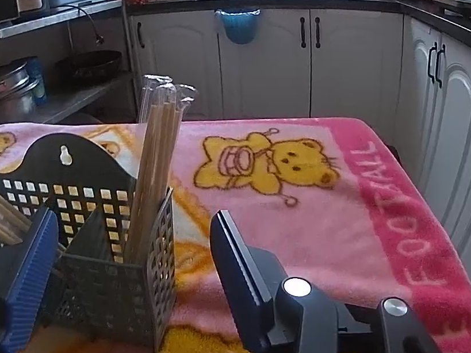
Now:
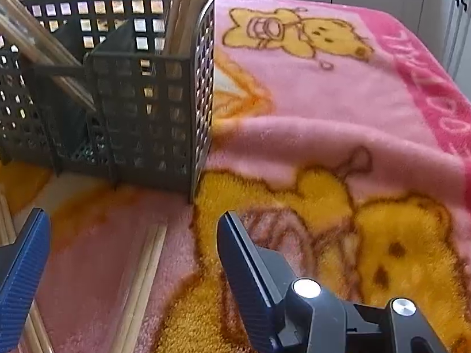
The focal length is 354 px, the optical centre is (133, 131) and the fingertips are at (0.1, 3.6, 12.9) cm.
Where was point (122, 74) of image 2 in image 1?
[91, 271]
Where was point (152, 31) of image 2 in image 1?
[119, 214]
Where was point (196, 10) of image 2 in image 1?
[155, 206]
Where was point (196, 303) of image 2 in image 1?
out of view
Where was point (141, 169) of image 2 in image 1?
[113, 330]
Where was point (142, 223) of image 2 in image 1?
out of view
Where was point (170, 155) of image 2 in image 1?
[135, 323]
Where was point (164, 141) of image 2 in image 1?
[129, 314]
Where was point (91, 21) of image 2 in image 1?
[66, 201]
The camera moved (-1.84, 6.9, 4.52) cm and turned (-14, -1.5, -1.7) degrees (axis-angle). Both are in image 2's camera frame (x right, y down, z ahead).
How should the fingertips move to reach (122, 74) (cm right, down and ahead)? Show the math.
Match in image 1: (91, 271)
Lens distortion: too large to triangulate
Estimated depth ≈ 19.7 cm
Right of the camera = (x - centre x) × depth / focal length = (122 - 133) × 19.7 / 354 = -0.6 cm
Down from the camera = (y - centre y) × depth / focal length = (74 - 131) × 19.7 / 354 = -3.2 cm
Offset = (right, down, depth) - fingertips = (-0.6, -3.2, 19.7) - (0.1, 3.6, 12.9) = (-0.7, -6.8, 6.8) cm
Would the fingertips close on that exact spot? no
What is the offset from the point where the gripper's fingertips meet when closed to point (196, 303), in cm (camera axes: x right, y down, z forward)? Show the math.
Match in image 1: out of view, so can't triangulate
Estimated depth ≈ 17.5 cm
Right of the camera ≈ 3.5 cm
Down from the camera ≈ 9.5 cm
Offset = (right, down, depth) - fingertips = (3.5, 9.5, 17.5) - (0.1, 3.6, 12.9) = (3.4, 5.9, 4.6) cm
Would the fingertips close on that exact spot? no
